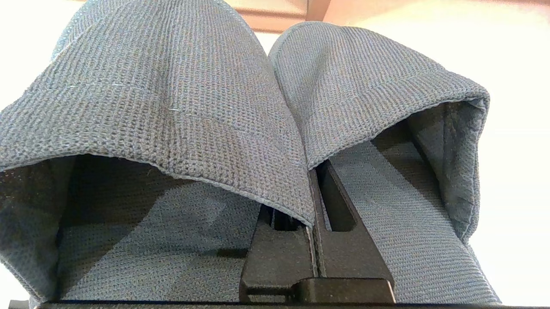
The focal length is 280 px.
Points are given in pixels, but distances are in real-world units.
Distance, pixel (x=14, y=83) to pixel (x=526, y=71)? 118.7 centimeters.
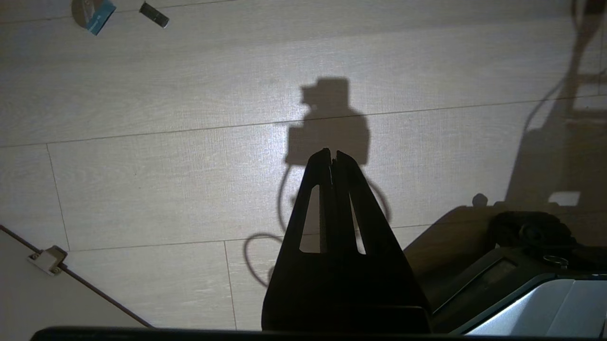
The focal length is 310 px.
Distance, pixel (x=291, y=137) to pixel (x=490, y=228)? 38.5 centimeters.
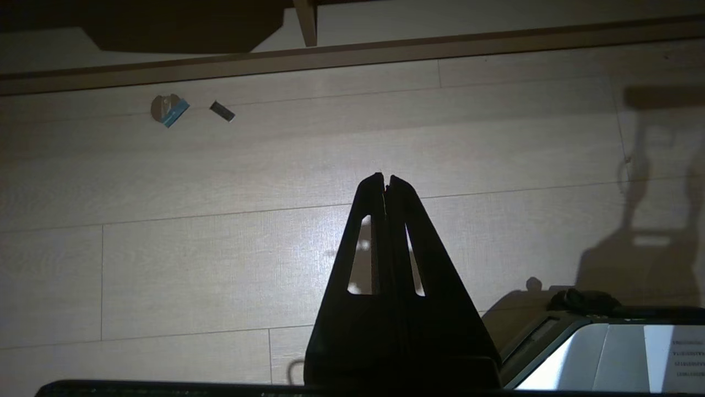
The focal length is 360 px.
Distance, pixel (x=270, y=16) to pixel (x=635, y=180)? 69.1 centimeters.
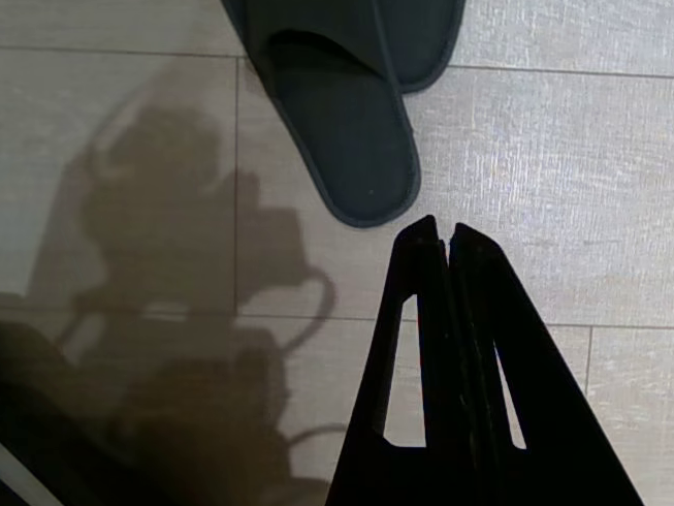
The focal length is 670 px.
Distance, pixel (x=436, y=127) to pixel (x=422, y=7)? 8.7 centimeters.
